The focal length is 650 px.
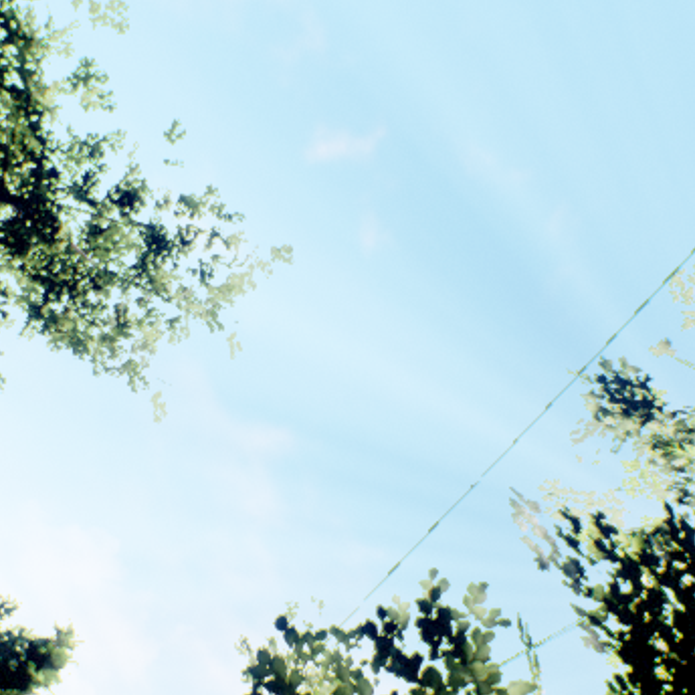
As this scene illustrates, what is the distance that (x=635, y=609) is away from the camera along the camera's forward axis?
215 centimetres

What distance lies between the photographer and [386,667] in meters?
2.79

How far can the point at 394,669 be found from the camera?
2770 mm

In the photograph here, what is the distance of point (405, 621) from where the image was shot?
9.45ft

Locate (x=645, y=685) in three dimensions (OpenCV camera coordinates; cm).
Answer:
(92, 107, 204)

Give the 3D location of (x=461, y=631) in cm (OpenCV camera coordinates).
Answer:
(49, 125, 278)

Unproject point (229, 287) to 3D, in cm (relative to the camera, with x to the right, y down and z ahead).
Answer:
(-351, -162, 1869)

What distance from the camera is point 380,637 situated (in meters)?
1.75

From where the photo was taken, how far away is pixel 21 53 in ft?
54.7

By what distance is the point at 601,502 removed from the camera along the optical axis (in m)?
10.2

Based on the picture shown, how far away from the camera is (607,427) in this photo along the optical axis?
9.17 metres

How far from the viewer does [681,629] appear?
2257 millimetres
